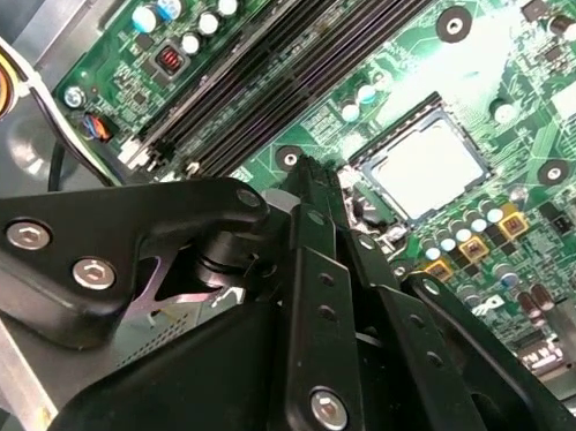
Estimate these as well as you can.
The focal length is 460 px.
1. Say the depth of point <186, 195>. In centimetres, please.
around 10.3 centimetres
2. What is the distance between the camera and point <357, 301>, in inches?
around 4.2 inches
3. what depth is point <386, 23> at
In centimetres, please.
around 15.4 centimetres
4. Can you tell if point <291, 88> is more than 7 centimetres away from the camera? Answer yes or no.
yes
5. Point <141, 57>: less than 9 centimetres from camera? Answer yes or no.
no
